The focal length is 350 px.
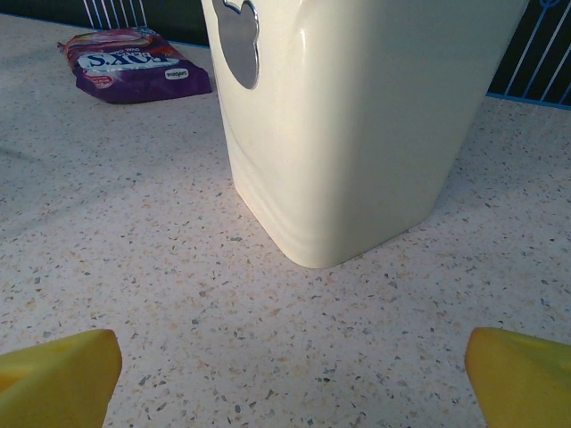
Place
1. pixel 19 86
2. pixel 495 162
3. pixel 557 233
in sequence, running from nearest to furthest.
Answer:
pixel 557 233 < pixel 495 162 < pixel 19 86

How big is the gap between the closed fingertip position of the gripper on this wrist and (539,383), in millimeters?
54

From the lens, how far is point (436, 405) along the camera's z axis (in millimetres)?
158

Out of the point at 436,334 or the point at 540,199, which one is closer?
the point at 436,334

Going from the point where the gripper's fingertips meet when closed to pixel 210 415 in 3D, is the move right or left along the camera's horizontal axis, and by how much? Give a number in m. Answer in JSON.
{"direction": "left", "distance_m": 0.036}

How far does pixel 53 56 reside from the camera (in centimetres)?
44.8

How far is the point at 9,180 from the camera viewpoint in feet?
0.890

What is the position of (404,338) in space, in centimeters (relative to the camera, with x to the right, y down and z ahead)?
(6.1, 6.3, 18.1)

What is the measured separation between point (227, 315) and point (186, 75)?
272mm

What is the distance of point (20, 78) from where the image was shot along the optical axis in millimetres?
402

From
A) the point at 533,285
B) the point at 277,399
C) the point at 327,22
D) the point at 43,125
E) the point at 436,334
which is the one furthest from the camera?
the point at 43,125

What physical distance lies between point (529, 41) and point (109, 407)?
1.534 feet

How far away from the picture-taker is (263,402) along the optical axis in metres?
0.159

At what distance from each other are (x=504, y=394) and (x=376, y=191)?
0.111 metres

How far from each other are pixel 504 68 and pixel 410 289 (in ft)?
1.043

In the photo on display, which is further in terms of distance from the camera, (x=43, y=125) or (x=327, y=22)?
(x=43, y=125)

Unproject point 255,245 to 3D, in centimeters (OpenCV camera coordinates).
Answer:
(-2.0, 1.8, 22.5)

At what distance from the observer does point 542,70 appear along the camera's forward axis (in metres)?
0.368

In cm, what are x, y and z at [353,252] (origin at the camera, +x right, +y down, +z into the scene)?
(4.1, 2.1, 21.2)

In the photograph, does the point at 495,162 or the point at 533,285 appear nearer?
the point at 533,285

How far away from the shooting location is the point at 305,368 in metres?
0.170

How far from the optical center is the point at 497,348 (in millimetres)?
80

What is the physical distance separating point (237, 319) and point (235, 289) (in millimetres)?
19

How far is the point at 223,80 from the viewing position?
192 mm

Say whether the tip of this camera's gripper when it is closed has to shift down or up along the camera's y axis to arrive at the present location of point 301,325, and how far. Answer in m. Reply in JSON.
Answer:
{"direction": "down", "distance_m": 0.023}

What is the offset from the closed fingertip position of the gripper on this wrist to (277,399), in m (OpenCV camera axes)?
(-0.006, 0.049, 0.068)

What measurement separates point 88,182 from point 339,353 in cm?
22.5
